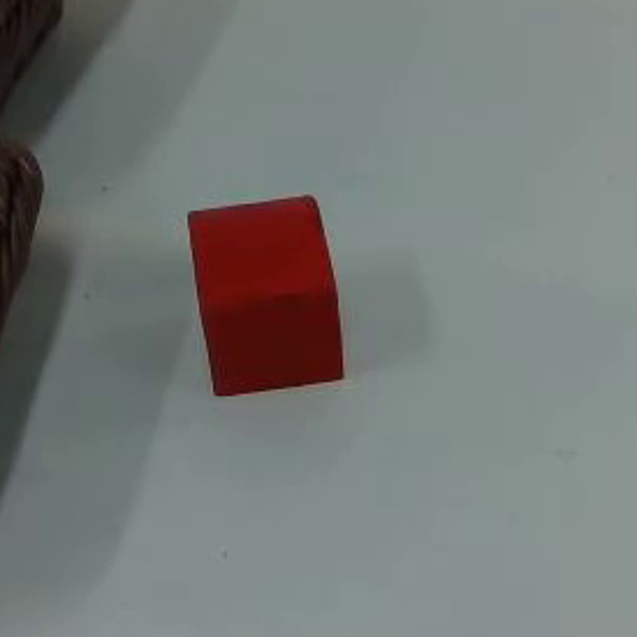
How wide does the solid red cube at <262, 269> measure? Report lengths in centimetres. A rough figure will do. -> Close to 5 cm.
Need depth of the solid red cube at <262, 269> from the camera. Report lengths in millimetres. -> The depth is 483 mm.
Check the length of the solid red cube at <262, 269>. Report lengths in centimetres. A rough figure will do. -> It's about 7 cm long.
